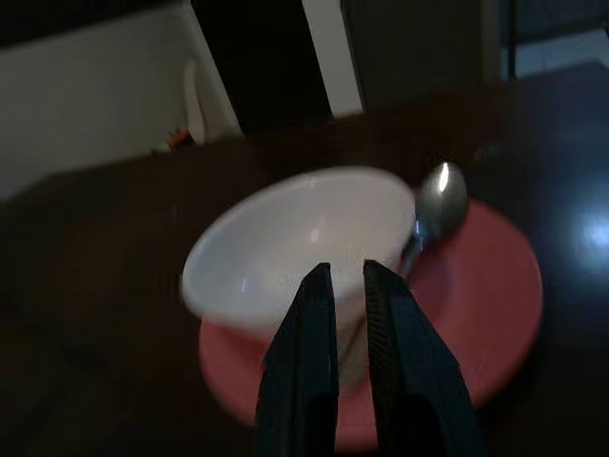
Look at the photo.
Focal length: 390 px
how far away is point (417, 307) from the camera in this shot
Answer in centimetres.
8.2
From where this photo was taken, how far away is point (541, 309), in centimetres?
18.2
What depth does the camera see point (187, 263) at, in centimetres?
24.0
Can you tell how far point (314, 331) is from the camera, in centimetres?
7.7
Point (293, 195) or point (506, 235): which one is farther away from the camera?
point (293, 195)
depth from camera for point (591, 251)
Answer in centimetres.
21.9
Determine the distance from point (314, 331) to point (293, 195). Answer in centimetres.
21.1
